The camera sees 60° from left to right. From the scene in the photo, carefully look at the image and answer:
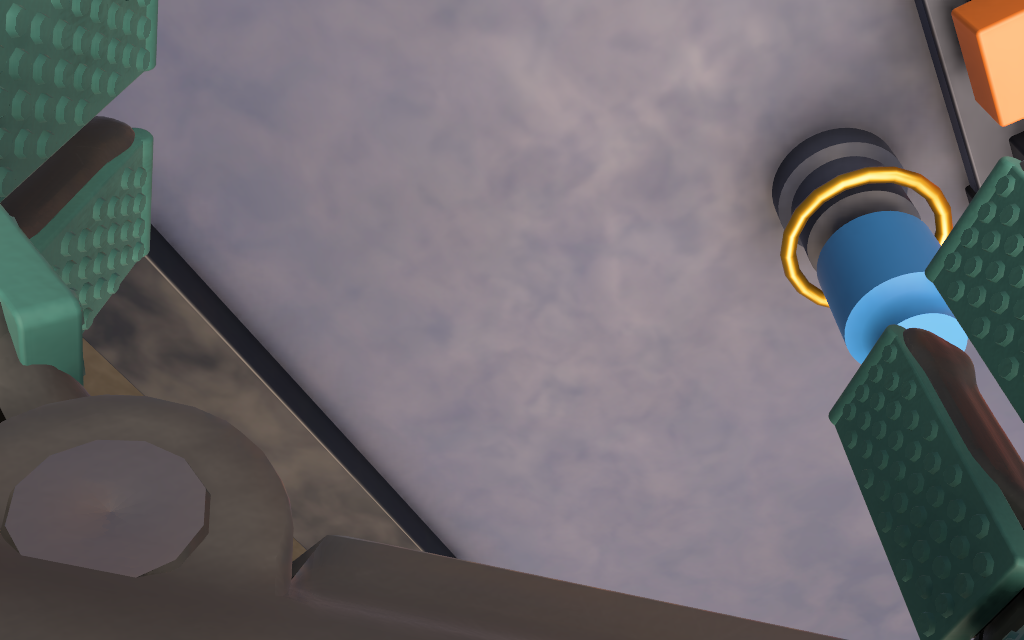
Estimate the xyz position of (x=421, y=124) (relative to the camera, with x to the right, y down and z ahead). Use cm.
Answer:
(-5.0, -10.7, 48.3)

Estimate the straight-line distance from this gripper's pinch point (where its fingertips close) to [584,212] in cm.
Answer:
38.8

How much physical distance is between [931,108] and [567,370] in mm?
262

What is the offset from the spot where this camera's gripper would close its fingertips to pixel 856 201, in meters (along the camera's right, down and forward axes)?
(0.163, -0.041, 0.305)

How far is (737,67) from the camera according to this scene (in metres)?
0.46

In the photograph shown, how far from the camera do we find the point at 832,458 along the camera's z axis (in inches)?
24.44

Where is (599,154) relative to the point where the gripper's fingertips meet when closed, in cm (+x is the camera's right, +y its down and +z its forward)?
(4.3, -7.5, 36.2)

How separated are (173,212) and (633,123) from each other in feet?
0.90

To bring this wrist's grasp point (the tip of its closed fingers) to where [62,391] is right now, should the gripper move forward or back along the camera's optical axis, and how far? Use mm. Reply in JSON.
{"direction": "back", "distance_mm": 77}

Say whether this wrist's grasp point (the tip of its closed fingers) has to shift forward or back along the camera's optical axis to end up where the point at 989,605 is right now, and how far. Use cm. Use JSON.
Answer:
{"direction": "back", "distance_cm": 2.1}

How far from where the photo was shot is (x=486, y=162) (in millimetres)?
496

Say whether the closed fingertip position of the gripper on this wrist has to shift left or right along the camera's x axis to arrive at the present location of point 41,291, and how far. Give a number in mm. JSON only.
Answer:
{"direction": "left", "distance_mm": 32}

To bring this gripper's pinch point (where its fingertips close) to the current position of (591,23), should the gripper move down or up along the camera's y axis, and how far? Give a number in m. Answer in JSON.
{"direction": "up", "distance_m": 0.133}

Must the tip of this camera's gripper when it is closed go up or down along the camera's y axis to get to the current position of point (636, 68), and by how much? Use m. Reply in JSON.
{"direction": "up", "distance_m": 0.114}

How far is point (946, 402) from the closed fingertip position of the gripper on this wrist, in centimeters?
6.2

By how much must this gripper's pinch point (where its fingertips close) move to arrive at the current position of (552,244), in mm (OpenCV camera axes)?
(18, -28, 398)

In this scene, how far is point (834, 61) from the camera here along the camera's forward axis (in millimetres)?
454

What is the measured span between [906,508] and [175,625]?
0.372 ft

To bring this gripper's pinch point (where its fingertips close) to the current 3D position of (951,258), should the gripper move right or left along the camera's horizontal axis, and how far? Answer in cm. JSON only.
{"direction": "right", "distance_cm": 5.7}

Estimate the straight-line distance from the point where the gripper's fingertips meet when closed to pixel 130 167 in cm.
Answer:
5.8
